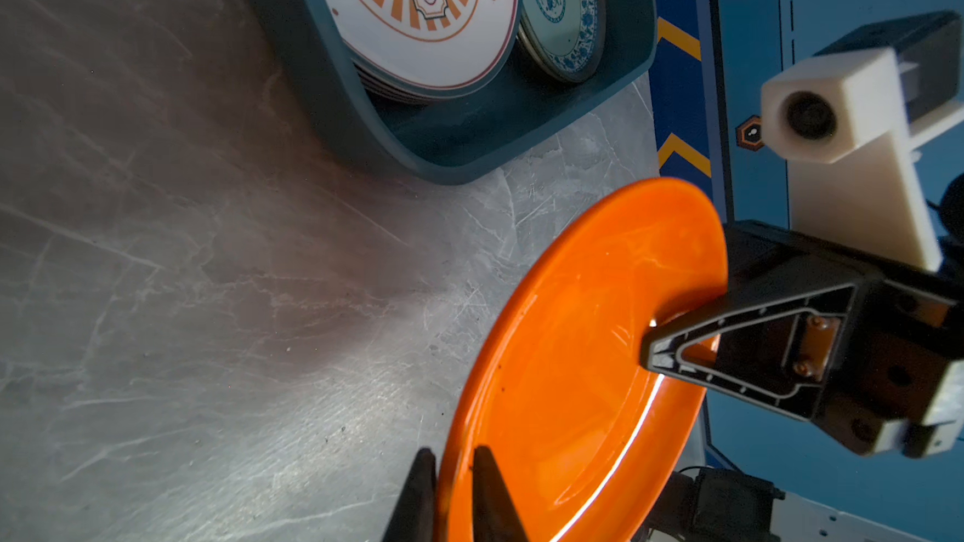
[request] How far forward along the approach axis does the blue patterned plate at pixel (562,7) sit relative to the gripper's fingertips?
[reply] It's 13.0 in.
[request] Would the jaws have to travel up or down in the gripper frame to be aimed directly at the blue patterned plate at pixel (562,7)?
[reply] Move up.
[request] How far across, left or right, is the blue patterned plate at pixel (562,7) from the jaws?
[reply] About 4.0 in to the right, I think.
